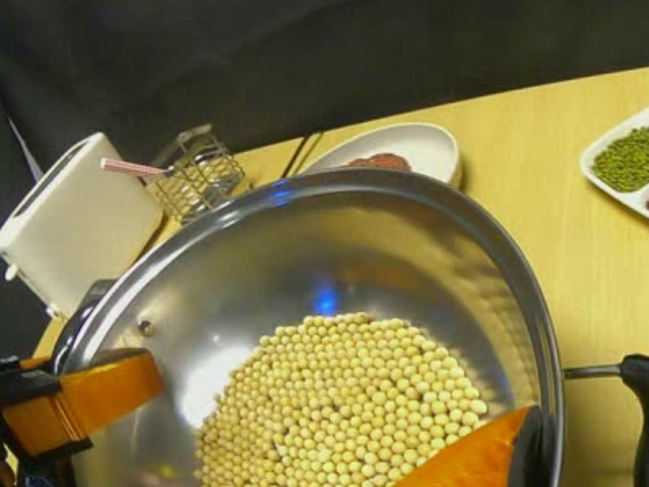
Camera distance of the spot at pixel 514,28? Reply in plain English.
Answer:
Somewhere near 522 mm.
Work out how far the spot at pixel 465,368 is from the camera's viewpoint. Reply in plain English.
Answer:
Its depth is about 217 mm.
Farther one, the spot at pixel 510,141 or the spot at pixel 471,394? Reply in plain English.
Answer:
The spot at pixel 510,141 is farther.
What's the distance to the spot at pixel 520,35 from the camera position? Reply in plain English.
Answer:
Close to 524 mm.
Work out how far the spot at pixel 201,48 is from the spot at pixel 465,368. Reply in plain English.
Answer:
Best guess: 711 mm.
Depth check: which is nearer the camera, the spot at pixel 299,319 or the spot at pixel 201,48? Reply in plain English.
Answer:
The nearer one is the spot at pixel 299,319.
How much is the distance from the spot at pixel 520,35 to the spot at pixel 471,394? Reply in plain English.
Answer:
490 mm or so.
